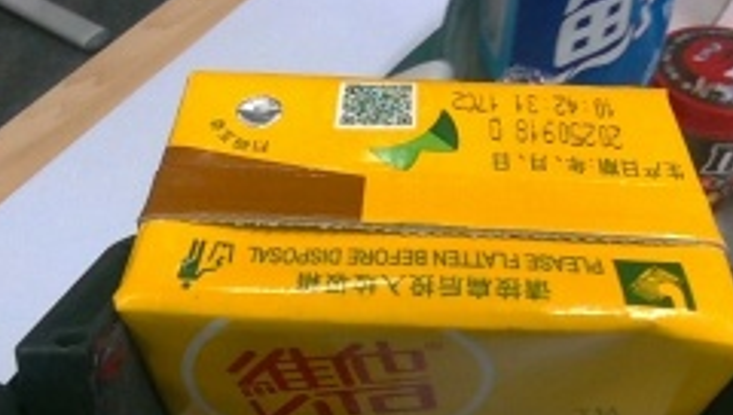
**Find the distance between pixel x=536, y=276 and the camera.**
around 6.4 cm

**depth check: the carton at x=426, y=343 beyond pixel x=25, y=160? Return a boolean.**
false

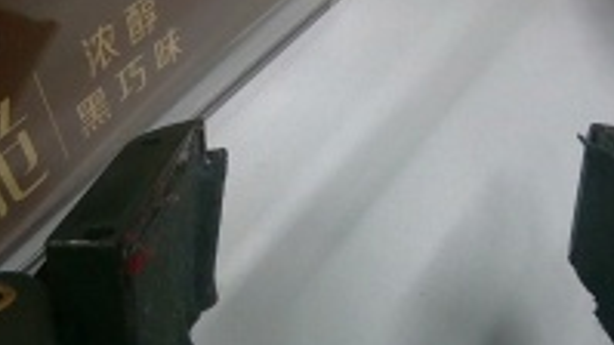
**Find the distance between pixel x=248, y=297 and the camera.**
around 11.5 cm

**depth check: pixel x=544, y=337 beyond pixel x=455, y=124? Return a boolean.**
false

